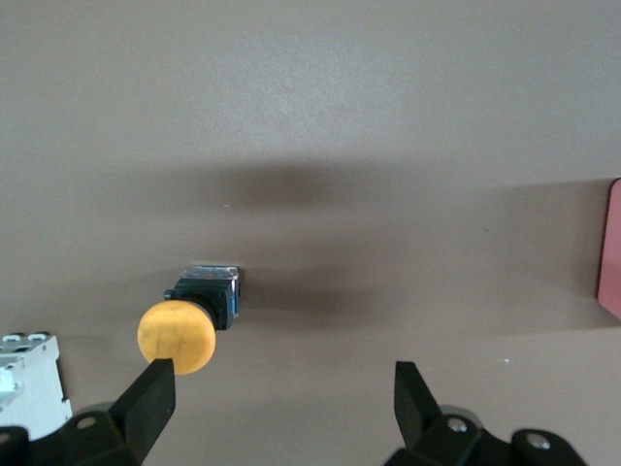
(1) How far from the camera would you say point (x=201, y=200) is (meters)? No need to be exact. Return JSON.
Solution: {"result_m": 0.25}
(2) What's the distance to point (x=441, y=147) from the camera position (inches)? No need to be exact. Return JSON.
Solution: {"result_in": 10}
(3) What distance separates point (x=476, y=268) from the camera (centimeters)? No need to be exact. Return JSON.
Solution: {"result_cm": 27}
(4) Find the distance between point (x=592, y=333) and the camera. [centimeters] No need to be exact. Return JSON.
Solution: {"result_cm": 28}
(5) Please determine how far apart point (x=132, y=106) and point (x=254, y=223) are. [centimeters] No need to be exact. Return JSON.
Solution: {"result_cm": 10}
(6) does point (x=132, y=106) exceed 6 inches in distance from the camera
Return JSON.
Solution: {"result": true}
